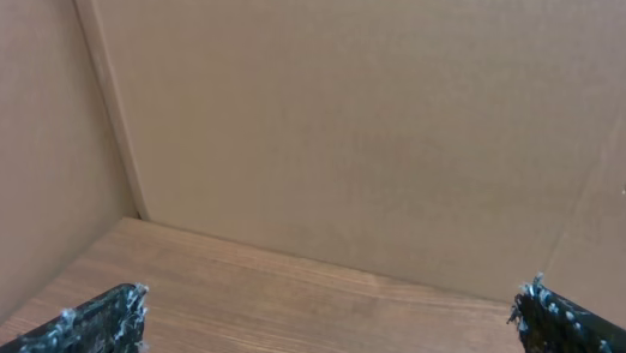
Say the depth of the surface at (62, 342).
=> 2.9 inches
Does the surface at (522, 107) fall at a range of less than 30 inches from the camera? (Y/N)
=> Y
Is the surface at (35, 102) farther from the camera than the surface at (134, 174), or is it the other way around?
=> the surface at (134, 174)
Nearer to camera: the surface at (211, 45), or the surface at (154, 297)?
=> the surface at (211, 45)
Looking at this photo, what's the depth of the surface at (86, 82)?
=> 25.0 inches
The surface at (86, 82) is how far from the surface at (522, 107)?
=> 25.1 inches
